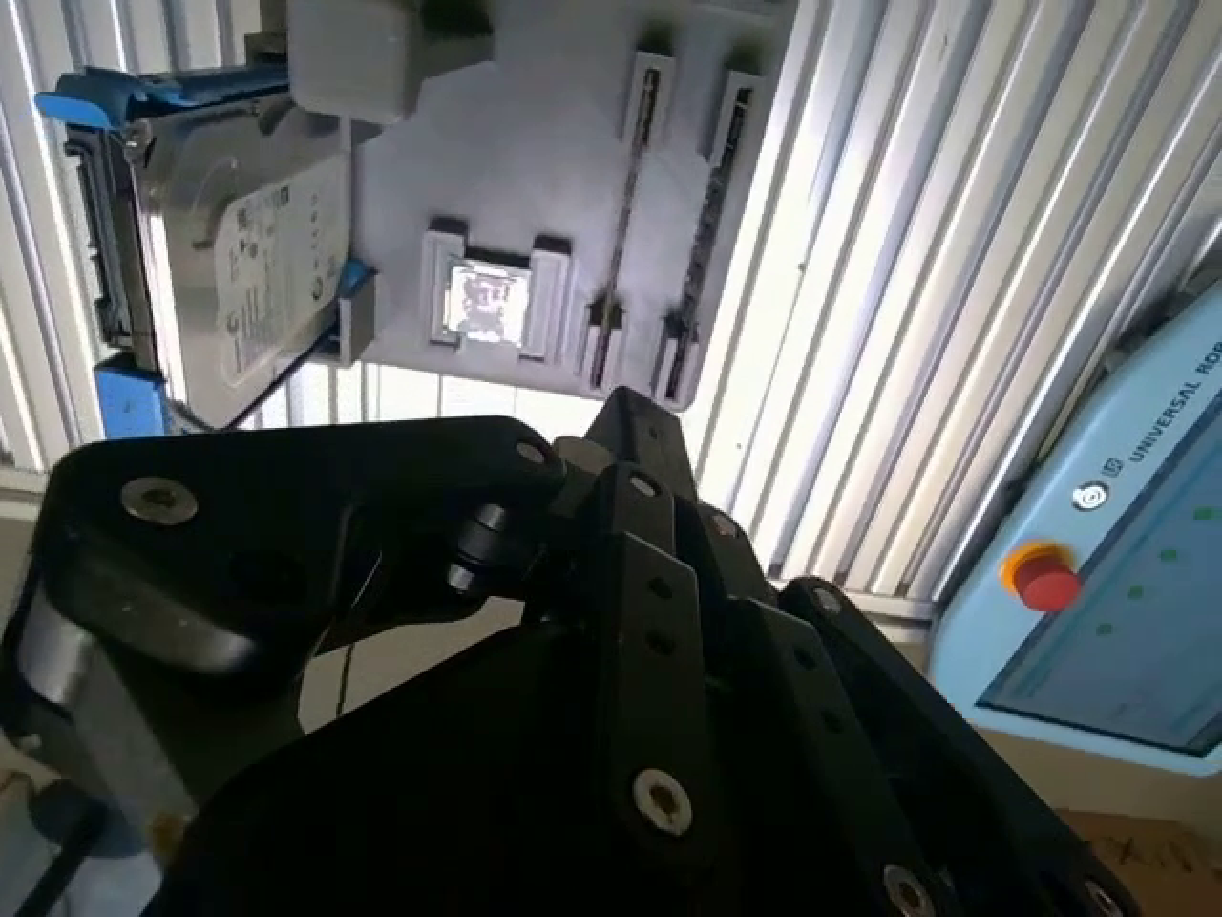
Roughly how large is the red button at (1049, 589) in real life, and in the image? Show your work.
Physical size ≈ 3.0 cm
Edge pixels: (1022, 562), (1066, 605)
Apparent size = √((1066 - 1022)² + (605 - 562)²) = 62 px
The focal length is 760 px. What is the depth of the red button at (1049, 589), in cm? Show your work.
Depth = focal length × physical size / apparent size = 760 × 3.0 / 62 = 36.8 cm
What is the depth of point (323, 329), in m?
0.323
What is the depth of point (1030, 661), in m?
0.440
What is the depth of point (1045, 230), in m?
0.341
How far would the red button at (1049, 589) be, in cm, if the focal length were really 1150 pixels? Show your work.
Depth = focal length × physical size / apparent size = 1150 × 3.0 / 62 = 55.6 cm
